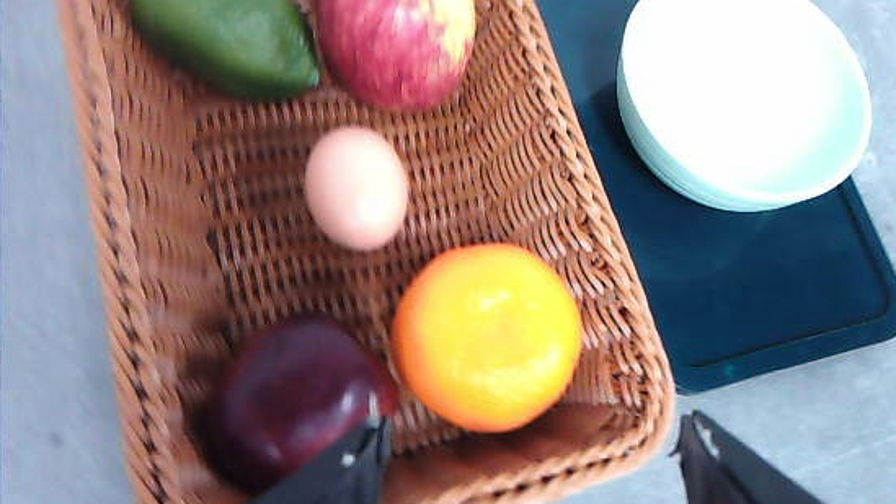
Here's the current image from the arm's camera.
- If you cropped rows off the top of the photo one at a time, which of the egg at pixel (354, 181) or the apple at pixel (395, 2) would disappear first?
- the apple
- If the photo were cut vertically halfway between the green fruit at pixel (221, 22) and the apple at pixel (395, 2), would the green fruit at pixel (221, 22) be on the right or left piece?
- left
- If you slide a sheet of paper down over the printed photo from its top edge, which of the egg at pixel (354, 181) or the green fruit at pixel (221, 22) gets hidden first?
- the green fruit
